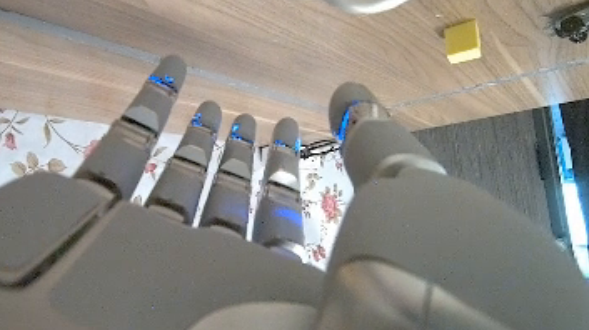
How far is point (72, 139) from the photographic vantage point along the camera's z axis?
1.758ft

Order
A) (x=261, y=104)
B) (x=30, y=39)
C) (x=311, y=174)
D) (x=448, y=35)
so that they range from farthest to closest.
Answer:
(x=311, y=174) → (x=261, y=104) → (x=448, y=35) → (x=30, y=39)

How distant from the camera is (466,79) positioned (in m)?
0.519

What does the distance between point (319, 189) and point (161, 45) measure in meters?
0.735

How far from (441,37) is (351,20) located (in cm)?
10.9

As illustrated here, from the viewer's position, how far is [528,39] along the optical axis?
1.356ft

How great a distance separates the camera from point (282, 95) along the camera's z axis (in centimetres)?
51.8

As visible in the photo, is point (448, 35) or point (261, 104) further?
point (261, 104)

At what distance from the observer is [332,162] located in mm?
1091

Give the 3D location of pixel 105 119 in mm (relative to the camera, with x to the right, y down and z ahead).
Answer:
(-303, -68, 555)

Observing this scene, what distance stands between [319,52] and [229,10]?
0.414ft

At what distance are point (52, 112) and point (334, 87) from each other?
0.407 m

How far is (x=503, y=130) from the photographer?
1.812 metres

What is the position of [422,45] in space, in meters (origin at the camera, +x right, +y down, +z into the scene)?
(0.129, -0.115, 0.401)

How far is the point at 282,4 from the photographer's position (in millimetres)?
291

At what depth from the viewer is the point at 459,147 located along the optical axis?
74.60 inches

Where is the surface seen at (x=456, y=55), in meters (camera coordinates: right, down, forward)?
(0.150, -0.097, 0.373)

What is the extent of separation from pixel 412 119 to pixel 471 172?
128.6cm

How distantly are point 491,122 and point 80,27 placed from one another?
1878 millimetres

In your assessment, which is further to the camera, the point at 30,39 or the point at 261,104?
the point at 261,104

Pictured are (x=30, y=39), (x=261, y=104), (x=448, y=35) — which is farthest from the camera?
(x=261, y=104)

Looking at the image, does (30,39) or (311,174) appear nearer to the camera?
(30,39)

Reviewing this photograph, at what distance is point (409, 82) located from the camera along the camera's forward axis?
0.511 meters
